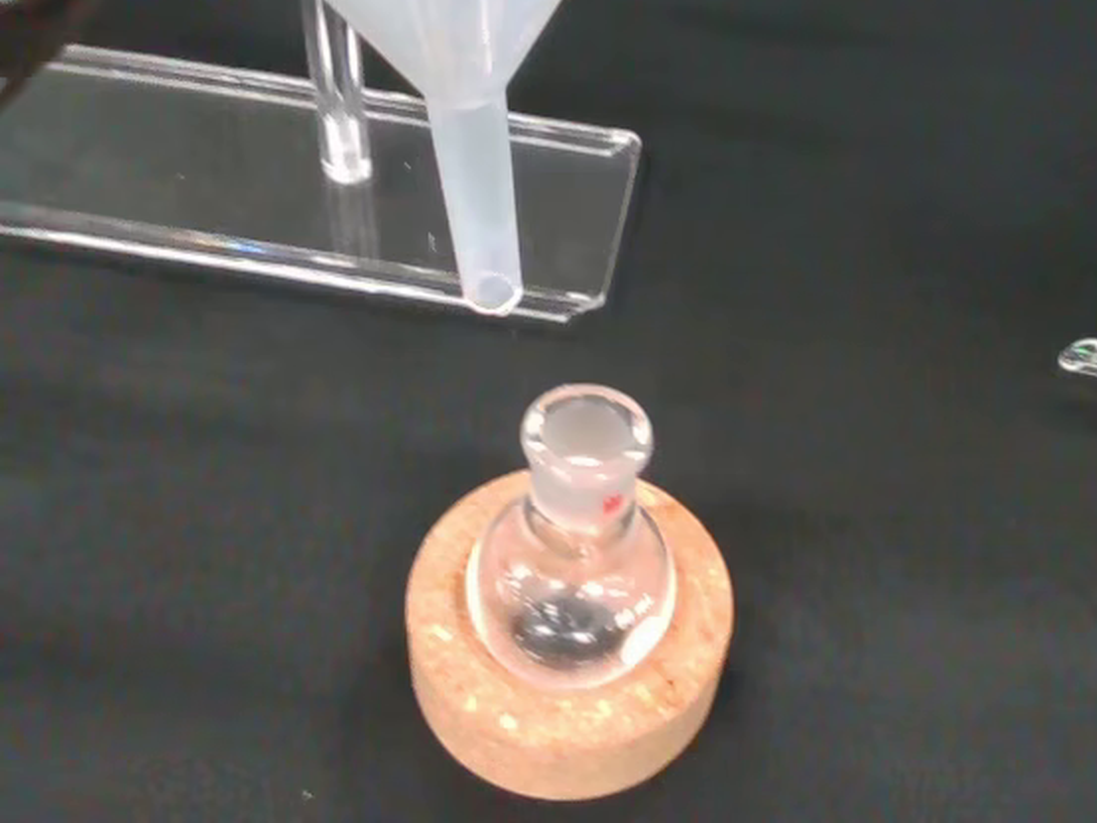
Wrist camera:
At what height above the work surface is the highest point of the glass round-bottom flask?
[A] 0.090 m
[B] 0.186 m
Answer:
[A] 0.090 m
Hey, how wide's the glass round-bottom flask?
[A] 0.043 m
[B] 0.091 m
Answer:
[A] 0.043 m
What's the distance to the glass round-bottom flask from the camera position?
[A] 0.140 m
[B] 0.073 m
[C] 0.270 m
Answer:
[C] 0.270 m
